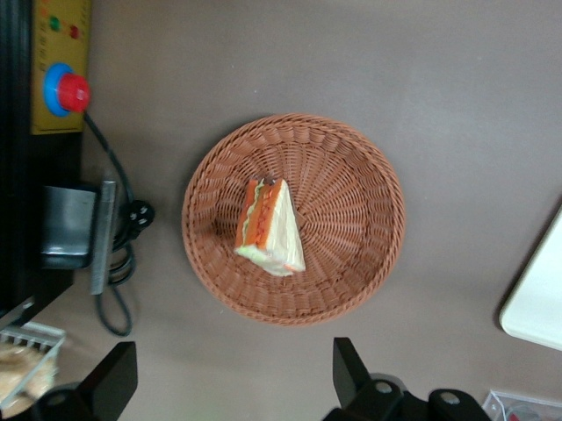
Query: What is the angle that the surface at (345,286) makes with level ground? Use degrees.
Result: approximately 60°
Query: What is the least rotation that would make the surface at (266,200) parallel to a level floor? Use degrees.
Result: approximately 69°
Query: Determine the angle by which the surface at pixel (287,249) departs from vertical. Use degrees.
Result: approximately 23°
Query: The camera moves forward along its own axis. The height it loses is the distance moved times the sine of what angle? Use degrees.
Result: approximately 76°
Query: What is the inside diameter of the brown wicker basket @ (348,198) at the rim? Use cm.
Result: approximately 26.7 cm
